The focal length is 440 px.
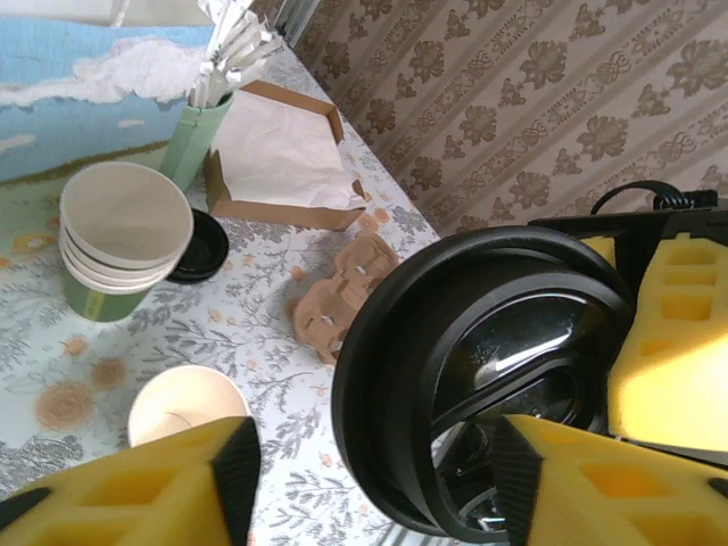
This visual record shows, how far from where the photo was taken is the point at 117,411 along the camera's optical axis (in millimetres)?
398

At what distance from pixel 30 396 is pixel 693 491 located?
454 millimetres

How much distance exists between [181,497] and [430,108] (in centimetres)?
80.6

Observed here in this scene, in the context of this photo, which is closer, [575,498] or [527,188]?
[575,498]

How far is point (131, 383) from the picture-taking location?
0.415 meters

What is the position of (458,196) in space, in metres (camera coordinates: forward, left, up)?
(0.827, -0.170, 0.145)

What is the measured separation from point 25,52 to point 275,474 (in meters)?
0.400

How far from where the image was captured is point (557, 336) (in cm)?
11.0

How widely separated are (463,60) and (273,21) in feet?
1.264

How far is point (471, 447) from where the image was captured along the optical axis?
0.117 metres

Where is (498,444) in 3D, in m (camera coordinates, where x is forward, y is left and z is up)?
(0.094, -0.028, -0.036)

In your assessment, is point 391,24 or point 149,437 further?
point 391,24

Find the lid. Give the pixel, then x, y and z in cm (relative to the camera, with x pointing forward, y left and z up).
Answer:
(489,375), at (10.8, -3.0, -2.5)

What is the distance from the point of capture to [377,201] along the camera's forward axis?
2.464 feet

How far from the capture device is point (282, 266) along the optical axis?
57.8cm

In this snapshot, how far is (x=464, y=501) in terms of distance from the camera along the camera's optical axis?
4.36 inches

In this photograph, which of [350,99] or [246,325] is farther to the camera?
[350,99]

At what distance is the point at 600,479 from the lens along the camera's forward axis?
7.1cm
